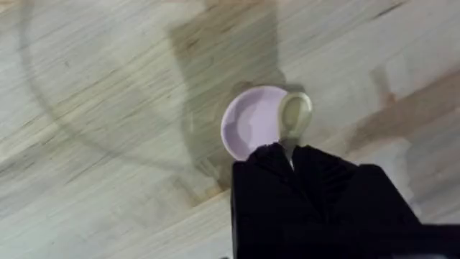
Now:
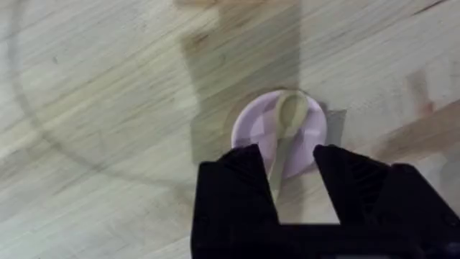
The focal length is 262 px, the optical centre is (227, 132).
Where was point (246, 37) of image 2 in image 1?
[230, 41]
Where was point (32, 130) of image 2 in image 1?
[49, 125]
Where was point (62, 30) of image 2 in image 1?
[74, 39]
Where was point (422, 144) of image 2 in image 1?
[388, 131]
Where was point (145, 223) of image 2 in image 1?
[147, 207]
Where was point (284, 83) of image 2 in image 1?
[264, 79]
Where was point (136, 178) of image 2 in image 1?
[138, 167]
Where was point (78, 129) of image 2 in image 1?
[87, 124]
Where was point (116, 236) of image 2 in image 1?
[121, 220]
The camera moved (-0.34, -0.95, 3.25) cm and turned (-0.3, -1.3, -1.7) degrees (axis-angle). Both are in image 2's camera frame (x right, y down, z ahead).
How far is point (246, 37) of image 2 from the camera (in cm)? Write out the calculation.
In image 1: (230, 41)
Lens distortion: small
With the camera's turn undone = (230, 41) rotated by (0.3, 1.3, 1.7) degrees = (239, 40)
Parallax in x = 239 − 246 = -7 px, too small to triangulate
Depth by eye ≈ 18.9 cm
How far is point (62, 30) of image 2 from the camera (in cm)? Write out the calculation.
In image 1: (74, 39)
Lens distortion: small
With the camera's turn undone = (74, 39) rotated by (0.3, 1.3, 1.7) degrees = (84, 34)
Parallax in x = 84 − 62 = 22 px
Pixels from centre = 84 − 227 = -143 px
Depth = (focal length × move right − pixels from centre × move ahead) / parallax = (262 × (-0.34) − (-143) × 3.25) / 22 = (-89.08 − (-464.75)) / 22 = 375.67 / 22 = 17.1 cm
